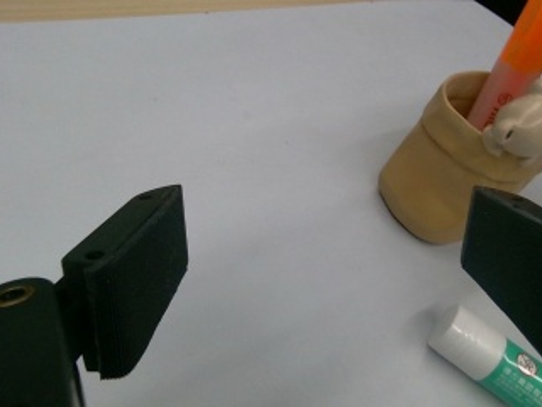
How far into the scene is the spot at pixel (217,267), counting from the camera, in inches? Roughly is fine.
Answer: 7
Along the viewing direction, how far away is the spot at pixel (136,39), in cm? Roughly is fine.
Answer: 30
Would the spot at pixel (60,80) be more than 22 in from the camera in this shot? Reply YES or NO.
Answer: NO
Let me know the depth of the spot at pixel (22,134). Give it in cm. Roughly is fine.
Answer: 22
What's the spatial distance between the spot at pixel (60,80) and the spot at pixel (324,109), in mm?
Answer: 185
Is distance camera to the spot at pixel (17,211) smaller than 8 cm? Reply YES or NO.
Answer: NO
